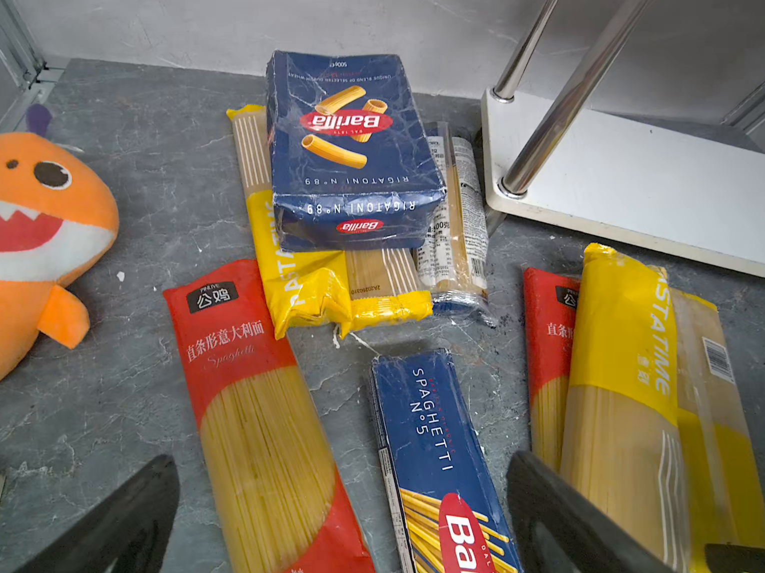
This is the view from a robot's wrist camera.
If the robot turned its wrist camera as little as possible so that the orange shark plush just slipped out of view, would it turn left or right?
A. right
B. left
A.
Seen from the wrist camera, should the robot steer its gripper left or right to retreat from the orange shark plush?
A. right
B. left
A.
